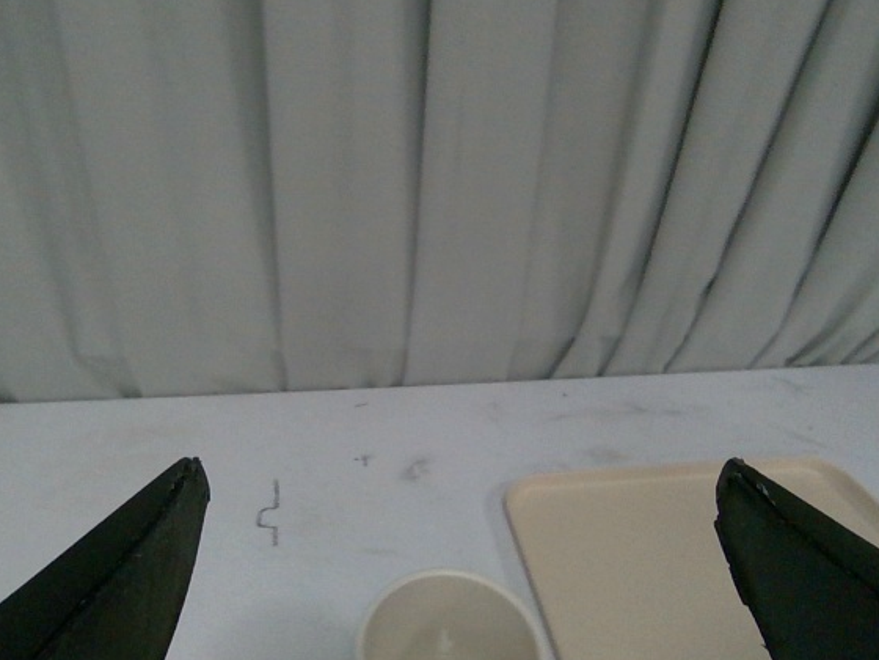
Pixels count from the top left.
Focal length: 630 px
Input: Straight-line distance, gripper fingertips to the mug at (451,646)?
Output: 31.8 centimeters
